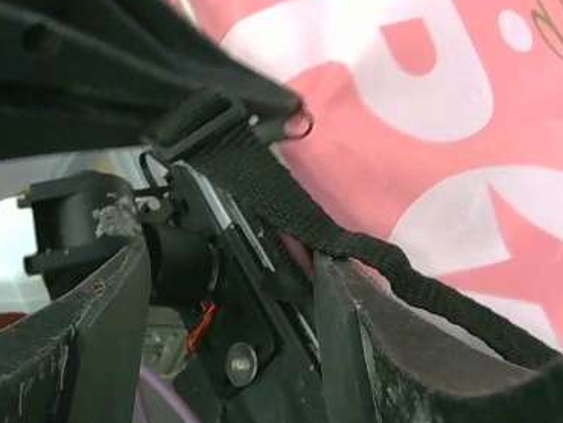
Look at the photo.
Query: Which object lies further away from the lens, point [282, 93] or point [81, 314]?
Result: point [282, 93]
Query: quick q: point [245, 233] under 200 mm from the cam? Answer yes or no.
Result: no
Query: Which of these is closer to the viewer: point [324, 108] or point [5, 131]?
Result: point [5, 131]
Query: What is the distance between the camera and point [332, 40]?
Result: 198 mm
